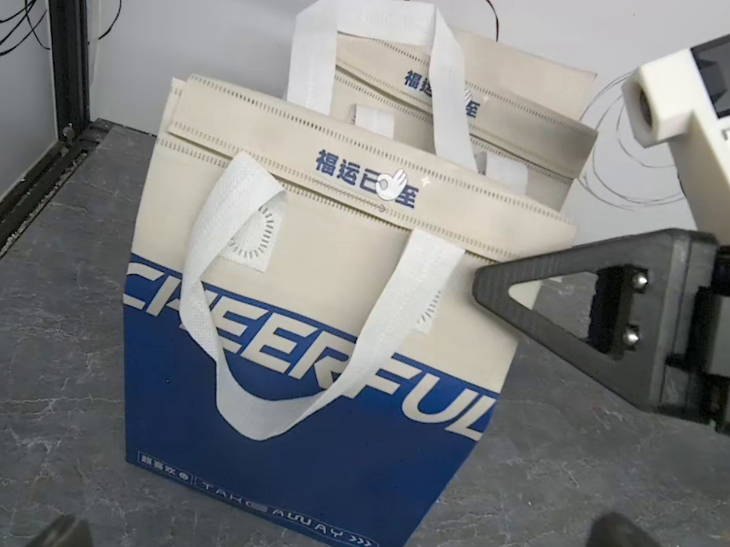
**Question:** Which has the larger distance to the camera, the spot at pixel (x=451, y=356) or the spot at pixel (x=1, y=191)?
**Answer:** spot at pixel (x=1, y=191)

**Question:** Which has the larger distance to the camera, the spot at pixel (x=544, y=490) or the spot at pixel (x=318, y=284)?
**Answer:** spot at pixel (x=544, y=490)

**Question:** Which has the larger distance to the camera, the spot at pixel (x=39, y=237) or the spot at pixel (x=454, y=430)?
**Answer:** spot at pixel (x=39, y=237)

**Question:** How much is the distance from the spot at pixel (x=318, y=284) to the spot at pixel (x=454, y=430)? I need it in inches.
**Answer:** 4.0

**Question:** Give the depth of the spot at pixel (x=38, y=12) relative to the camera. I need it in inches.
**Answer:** 20.6

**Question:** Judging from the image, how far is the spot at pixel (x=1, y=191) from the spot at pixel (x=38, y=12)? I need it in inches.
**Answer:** 7.2

